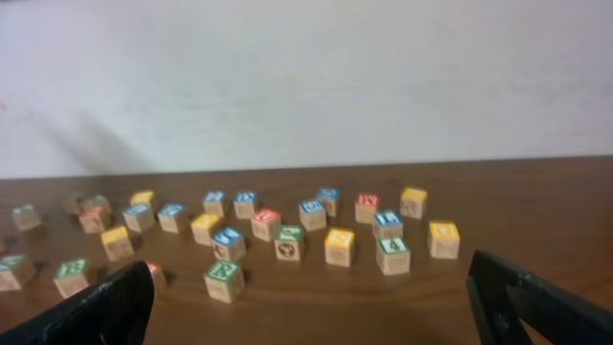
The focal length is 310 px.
Compared with the jaws, the cube @ <443, 236> is off to the right.
Relative to the jaws, the side-to-side position of the block @ <224, 279> is 0.084 m left.
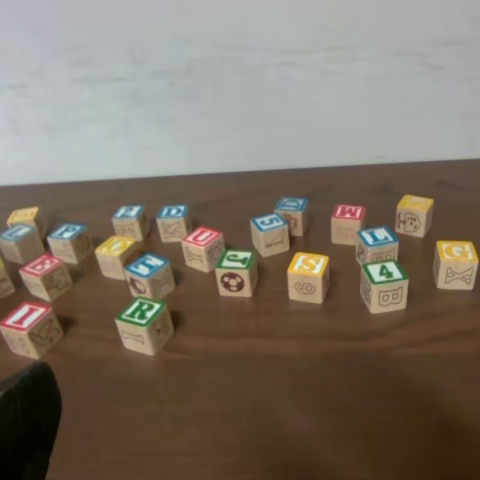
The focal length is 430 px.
Compared with the jaws, the block @ <144, 322> is off to the left.
Relative to the jaws, the side-to-side position of the cube @ <384, 280> is 0.089 m right.
